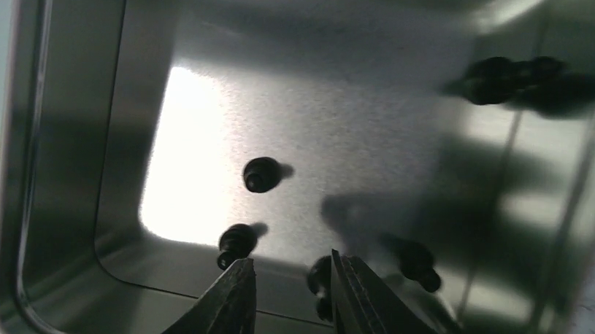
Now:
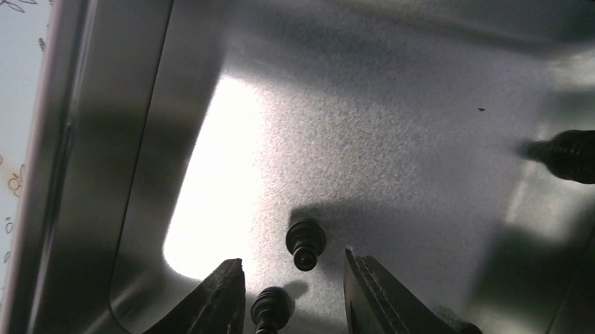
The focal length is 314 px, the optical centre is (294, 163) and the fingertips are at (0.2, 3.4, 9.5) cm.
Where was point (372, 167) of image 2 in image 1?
[319, 129]
